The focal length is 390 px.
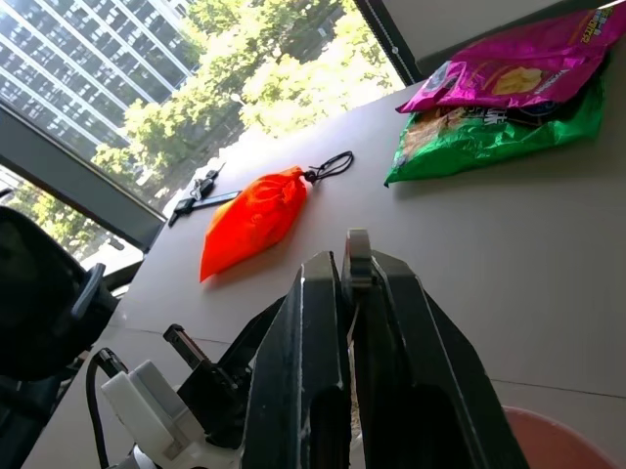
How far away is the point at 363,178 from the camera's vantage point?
479mm

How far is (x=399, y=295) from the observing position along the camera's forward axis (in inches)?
2.84

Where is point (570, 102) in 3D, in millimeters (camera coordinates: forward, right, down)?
(312, 210, -116)

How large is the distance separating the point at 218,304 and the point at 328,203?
0.205 m

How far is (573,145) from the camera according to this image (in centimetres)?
32.0

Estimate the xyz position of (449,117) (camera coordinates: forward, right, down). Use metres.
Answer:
(0.385, 0.136, -0.125)

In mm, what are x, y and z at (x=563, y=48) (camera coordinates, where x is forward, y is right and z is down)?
(338, 221, -173)

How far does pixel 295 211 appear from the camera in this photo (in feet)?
1.702

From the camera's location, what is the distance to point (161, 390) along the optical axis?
0.195 m

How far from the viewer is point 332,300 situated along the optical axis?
7.1 cm

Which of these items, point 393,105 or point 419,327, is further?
point 393,105

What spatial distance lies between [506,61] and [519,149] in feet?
0.342

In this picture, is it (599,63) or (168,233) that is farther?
(168,233)

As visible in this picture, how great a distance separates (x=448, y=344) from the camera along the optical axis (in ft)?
0.208

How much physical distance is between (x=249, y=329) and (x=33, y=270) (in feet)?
2.971

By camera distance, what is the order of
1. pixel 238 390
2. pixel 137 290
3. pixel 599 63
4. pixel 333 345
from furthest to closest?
1. pixel 137 290
2. pixel 599 63
3. pixel 238 390
4. pixel 333 345

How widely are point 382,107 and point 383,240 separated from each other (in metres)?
0.242

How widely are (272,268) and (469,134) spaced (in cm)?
27.7

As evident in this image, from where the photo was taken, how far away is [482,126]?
0.355 meters

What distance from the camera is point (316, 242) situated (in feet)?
1.543

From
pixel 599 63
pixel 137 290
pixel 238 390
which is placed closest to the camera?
pixel 238 390

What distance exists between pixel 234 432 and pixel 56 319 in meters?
0.909
